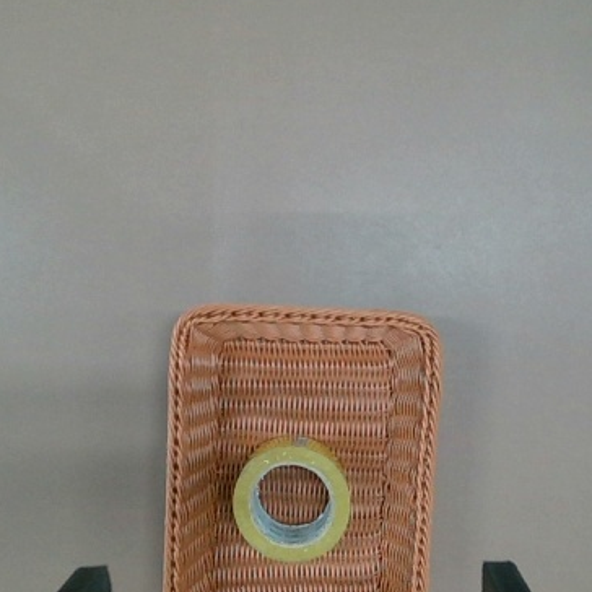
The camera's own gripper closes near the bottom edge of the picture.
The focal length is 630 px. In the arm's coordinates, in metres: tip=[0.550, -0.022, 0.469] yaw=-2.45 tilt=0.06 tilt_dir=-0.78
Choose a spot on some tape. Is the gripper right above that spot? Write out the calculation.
Tape: pixel (275, 539)
Spot straight below the gripper: (326, 378)
Offset right in the image ≈ -0.050 m
Offset up in the image ≈ -0.147 m
Image right, in the arm's axes = (cos(yaw), sin(yaw)) = (cos(-2.45), sin(-2.45)) = (-0.770, -0.638)
Image up, in the arm's axes = (-sin(yaw), cos(yaw)) = (0.638, -0.770)
Move = offset right × image right + offset up × image up = -0.050 × (-0.770, -0.638) + (-0.147) × (0.638, -0.770) = (-0.055, 0.145) m
Goal = tip + move = (0.550, -0.022) + (-0.055, 0.145) = (0.495, 0.123) m
Length of the move = √((-0.055)² + 0.145²) = 0.155 m
Lined up (within 0.02 m)? 0.155 ≥ 0.02, so no
